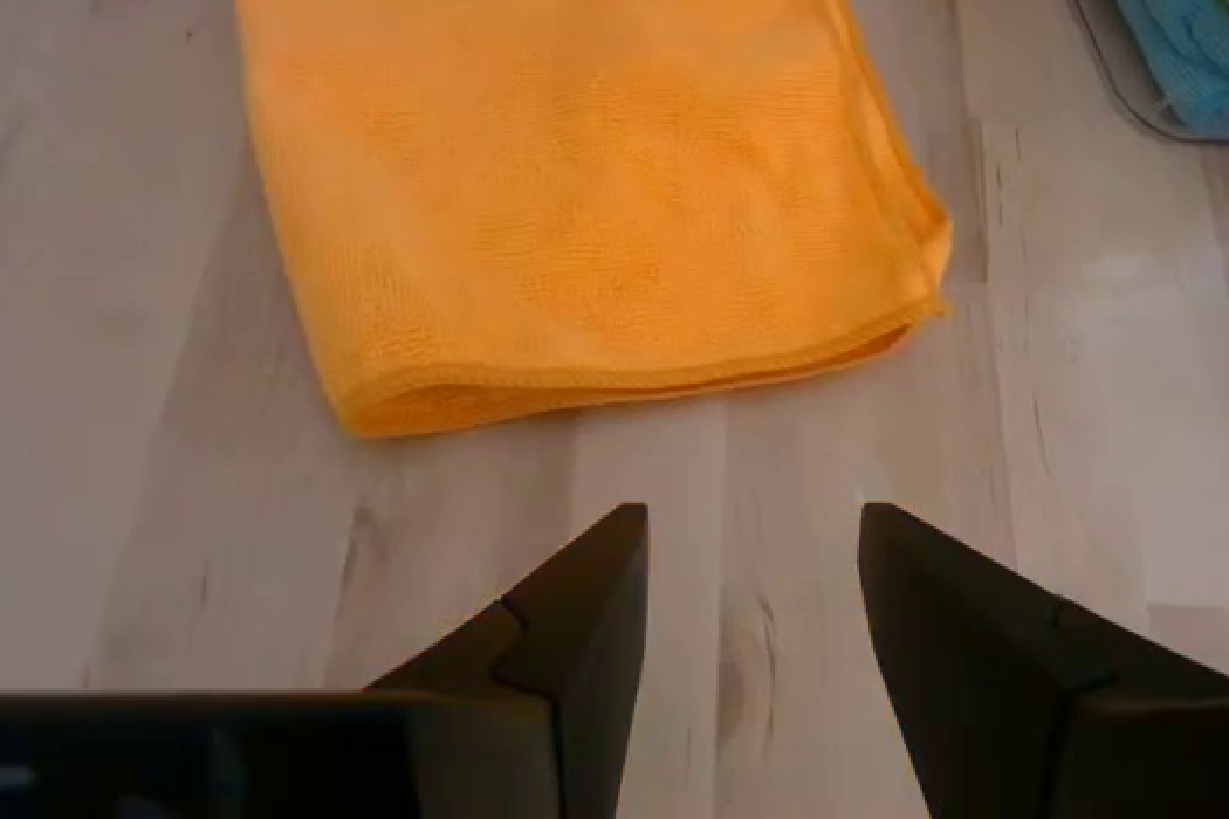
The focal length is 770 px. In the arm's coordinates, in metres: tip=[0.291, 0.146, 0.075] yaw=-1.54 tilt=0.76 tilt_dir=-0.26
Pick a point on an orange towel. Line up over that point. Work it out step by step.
Orange towel: at (609, 214)
Spot straight below the gripper: (642, 603)
Gap right in the picture ≈ -0.014 m
Gap up in the picture ≈ 0.109 m
Picture right, in the arm's axes = (cos(yaw), sin(yaw)) = (cos(-1.54), sin(-1.54)) = (0.031, -1.000)
Picture up, in the arm's axes = (-sin(yaw), cos(yaw)) = (1.000, 0.031)
Move = gap right × picture right + gap up × picture up = -0.014 × (0.031, -1.000) + 0.109 × (1.000, 0.031) = (0.109, 0.017) m
Target = tip + move = (0.291, 0.146) + (0.109, 0.017) = (0.400, 0.163) m
Distance to move = √(0.109² + 0.017²) = 0.110 m
Lined up before the move (within 0.02 m)? 0.110 ≥ 0.02, so no
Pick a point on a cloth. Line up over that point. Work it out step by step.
Cloth: at (1227, 104)
Spot straight below the gripper: (642, 603)
Gap right in the picture ≈ 0.225 m
Gap up in the picture ≈ 0.194 m
Picture right, in the arm's axes = (cos(yaw), sin(yaw)) = (cos(-1.54), sin(-1.54)) = (0.031, -1.000)
Picture up, in the arm's axes = (-sin(yaw), cos(yaw)) = (1.000, 0.031)
Move = gap right × picture right + gap up × picture up = 0.225 × (0.031, -1.000) + 0.194 × (1.000, 0.031) = (0.201, -0.219) m
Target = tip + move = (0.291, 0.146) + (0.201, -0.219) = (0.492, -0.073) m
Distance to move = √(0.201² + (-0.219)²) = 0.297 m
Lined up before the move (within 0.02 m)? 0.297 ≥ 0.02, so no
